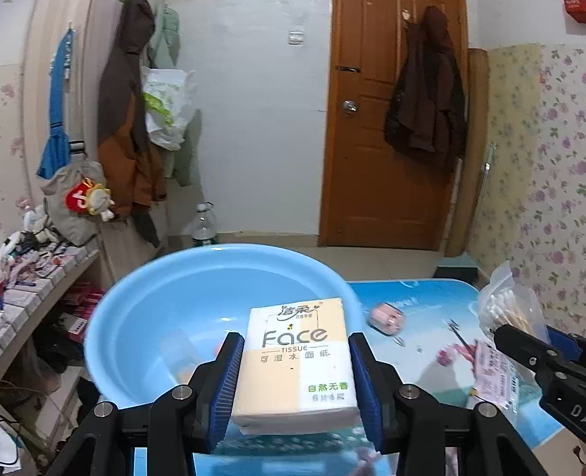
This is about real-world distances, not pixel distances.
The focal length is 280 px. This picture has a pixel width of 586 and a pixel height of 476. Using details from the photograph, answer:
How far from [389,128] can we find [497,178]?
0.67 meters

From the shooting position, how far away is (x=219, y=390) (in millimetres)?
71

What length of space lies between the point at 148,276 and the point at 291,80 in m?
1.35

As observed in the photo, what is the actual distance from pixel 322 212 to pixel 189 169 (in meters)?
0.79

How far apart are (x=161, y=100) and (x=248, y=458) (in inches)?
42.13

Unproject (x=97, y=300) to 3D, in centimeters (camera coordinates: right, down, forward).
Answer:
(-77.8, 22.4, 86.6)

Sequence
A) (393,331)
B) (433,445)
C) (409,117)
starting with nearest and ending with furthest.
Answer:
(433,445) → (393,331) → (409,117)

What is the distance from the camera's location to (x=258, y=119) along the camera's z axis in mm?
1366

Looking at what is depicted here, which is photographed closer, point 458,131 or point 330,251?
point 458,131

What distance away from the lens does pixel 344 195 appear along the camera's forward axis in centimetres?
156.2

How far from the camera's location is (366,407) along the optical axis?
0.229ft

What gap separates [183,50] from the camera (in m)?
1.16

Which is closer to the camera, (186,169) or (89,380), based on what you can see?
(89,380)

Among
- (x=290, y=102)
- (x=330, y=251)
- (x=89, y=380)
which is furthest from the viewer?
(x=330, y=251)

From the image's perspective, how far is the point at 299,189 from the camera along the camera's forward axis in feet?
5.08

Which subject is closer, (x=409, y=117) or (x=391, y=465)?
(x=391, y=465)

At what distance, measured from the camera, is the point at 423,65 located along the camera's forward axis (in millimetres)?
1116

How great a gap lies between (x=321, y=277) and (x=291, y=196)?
1323 millimetres

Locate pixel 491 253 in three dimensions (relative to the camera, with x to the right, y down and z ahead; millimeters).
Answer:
(1111, 54, 1249)

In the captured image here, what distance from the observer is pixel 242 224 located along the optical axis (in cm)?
162.5

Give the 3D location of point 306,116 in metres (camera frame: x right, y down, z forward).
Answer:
(0.071, -0.654, 1.371)

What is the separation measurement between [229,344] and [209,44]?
5.171ft

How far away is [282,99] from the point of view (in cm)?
132.8
